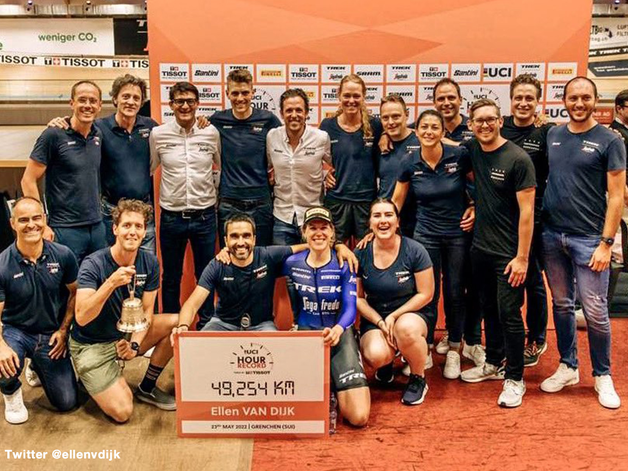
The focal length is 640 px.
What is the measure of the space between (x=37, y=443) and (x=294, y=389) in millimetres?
1226

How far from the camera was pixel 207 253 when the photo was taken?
3.90m

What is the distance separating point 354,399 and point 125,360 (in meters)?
1.17

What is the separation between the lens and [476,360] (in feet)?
12.4

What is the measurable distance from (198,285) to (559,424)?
1926mm

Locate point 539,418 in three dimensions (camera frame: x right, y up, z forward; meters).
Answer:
(1.13, -0.92, 3.21)

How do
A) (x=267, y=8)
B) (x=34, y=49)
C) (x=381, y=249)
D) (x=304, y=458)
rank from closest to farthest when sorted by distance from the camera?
1. (x=304, y=458)
2. (x=381, y=249)
3. (x=267, y=8)
4. (x=34, y=49)

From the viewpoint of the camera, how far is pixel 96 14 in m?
13.5

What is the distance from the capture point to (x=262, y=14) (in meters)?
4.09

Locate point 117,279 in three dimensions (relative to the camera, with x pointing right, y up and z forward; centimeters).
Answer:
(-93, -21, 302)

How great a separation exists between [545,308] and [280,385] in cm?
175

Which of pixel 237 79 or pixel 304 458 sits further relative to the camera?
pixel 237 79

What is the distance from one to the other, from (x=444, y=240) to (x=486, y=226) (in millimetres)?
336

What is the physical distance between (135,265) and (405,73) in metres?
2.14

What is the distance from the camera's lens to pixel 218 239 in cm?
407

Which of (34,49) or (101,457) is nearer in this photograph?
(101,457)

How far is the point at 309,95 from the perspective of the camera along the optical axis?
421 centimetres

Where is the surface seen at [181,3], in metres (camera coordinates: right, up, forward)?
(-0.85, 1.49, 4.10)

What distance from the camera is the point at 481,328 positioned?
386cm

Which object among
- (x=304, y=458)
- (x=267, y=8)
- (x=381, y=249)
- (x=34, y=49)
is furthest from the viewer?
(x=34, y=49)

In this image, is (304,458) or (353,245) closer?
(304,458)

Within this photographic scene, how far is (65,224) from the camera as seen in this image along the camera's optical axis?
361 cm

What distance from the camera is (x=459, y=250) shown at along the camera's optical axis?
357 cm
